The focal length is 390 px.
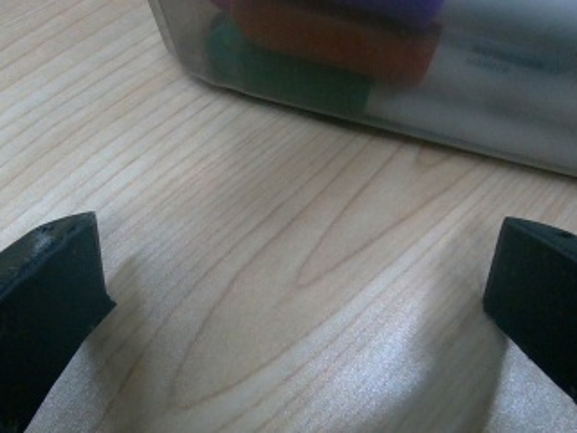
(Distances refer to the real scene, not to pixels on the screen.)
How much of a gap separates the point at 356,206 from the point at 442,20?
0.049m

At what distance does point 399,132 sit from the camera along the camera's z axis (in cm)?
12.2

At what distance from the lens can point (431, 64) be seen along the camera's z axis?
0.319ft

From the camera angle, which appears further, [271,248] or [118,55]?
[118,55]

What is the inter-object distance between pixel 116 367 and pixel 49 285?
0.034 metres

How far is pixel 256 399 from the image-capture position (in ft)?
0.292

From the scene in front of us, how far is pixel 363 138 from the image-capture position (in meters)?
0.123

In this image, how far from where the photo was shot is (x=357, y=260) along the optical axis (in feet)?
0.347

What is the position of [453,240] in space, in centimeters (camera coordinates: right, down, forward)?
(4.5, 0.7, 11.1)

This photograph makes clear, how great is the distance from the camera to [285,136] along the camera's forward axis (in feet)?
0.394

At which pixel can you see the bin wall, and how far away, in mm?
[507,116], 107 mm

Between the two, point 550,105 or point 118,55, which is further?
point 118,55

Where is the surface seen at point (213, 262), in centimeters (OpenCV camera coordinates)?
(-2.0, 1.2, 10.1)

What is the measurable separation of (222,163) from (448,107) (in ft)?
0.209

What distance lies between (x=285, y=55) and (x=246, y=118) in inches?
0.94

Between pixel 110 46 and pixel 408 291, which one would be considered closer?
pixel 408 291

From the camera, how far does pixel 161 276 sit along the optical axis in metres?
0.098

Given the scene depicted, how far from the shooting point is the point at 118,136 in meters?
0.114
